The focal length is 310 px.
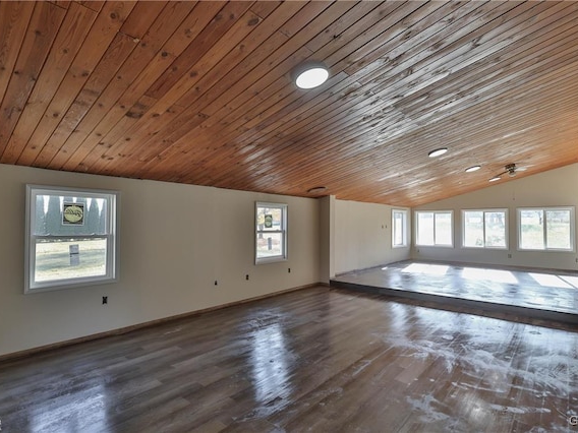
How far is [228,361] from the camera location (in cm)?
329

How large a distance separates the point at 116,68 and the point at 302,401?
9.53 feet

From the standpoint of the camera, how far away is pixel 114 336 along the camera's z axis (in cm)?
398

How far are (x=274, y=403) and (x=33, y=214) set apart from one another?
337 cm

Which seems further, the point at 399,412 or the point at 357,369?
the point at 357,369

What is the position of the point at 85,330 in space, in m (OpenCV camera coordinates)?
(-2.59, 1.46, 3.81)

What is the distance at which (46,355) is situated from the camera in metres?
3.37

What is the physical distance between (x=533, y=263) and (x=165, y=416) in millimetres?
10860

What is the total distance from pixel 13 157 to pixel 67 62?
1941 millimetres

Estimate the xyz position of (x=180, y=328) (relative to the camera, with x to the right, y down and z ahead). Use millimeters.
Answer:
(-1553, 1605, 4320)

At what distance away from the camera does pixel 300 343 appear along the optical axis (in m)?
3.83

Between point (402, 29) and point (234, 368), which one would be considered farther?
point (234, 368)

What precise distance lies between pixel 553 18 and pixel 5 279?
556cm

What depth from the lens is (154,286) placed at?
4501 millimetres

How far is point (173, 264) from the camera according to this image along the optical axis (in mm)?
4730

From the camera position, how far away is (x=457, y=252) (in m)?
10.7

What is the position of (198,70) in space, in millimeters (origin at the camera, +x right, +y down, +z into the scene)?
(-673, -1085, 2255)

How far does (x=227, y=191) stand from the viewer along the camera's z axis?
557 cm

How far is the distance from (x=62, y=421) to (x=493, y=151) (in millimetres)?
7110

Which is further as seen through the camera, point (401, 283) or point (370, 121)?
point (401, 283)

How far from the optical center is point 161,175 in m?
4.36

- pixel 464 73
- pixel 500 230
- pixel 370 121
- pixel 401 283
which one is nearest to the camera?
pixel 464 73

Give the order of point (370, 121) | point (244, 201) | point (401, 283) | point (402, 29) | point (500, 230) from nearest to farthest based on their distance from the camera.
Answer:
1. point (402, 29)
2. point (370, 121)
3. point (244, 201)
4. point (401, 283)
5. point (500, 230)
